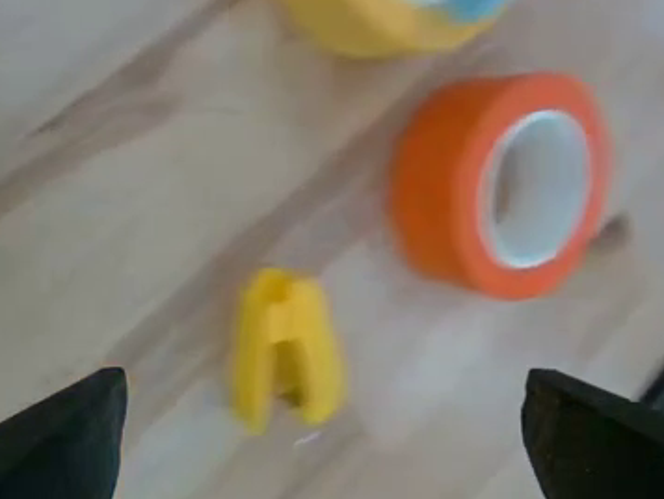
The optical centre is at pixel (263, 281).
Q1. Express the orange tape's location in a fingertip-centered frame whose axes match the camera (x right, y down, z forward). Units: cm.
A1. (4.1, -4.7, 3.8)

Q2. How is the yellow roll positioned relative to the gripper's fingertips? Answer with x, y, z in cm, where the camera axes are x right, y down, z forward.
A2. (0.8, -7.7, 1.5)

